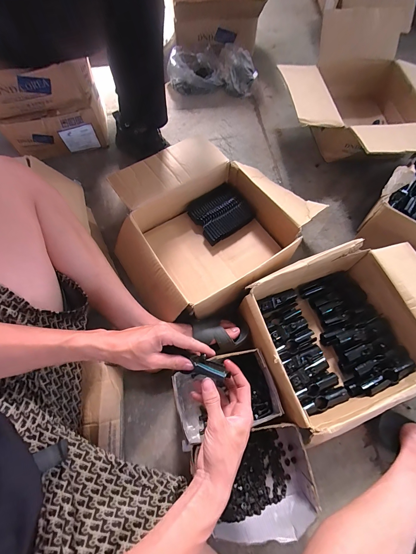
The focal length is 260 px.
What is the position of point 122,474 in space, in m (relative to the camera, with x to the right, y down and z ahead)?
(-0.123, 0.285, 0.380)

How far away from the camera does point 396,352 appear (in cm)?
59.2

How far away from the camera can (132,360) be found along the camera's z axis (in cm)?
38.0

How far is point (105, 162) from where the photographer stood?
36.04 inches

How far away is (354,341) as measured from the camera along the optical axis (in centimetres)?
60.3

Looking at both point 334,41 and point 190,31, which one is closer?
point 334,41

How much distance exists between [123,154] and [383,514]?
1.08 metres

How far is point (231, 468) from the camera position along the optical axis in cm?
33.3

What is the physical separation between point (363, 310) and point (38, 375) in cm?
68.7

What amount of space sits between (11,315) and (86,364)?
0.556ft

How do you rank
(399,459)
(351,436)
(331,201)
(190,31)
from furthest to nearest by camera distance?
(190,31), (331,201), (351,436), (399,459)

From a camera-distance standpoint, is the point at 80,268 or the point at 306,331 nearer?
the point at 80,268

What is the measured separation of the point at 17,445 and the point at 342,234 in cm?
84.1

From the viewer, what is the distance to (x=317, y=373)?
0.60 m

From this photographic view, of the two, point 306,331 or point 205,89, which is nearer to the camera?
point 306,331

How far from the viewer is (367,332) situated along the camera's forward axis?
607 mm

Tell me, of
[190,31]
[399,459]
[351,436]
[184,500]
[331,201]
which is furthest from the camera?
[190,31]

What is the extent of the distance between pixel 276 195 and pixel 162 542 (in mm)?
683

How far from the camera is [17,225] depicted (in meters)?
0.43

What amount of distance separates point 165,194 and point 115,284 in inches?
10.45

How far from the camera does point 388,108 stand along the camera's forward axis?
3.060 feet

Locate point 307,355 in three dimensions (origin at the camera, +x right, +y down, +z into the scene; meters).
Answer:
(0.232, 0.183, 0.615)

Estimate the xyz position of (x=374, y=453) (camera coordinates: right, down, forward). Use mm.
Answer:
(354, 376, 563)
